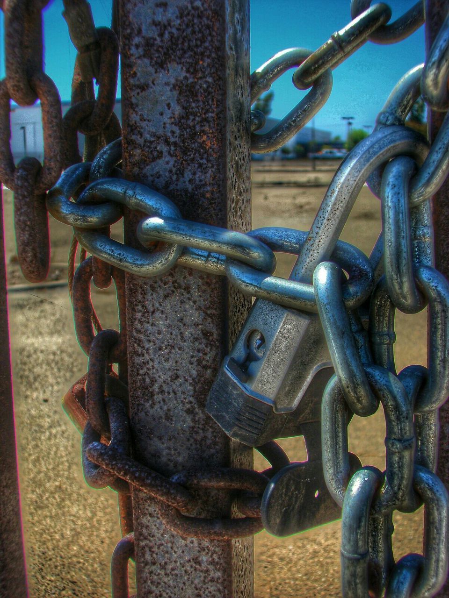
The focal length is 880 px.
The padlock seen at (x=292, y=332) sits 27.9 cm from the camera.
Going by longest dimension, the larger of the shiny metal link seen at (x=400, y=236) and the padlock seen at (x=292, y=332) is the padlock.
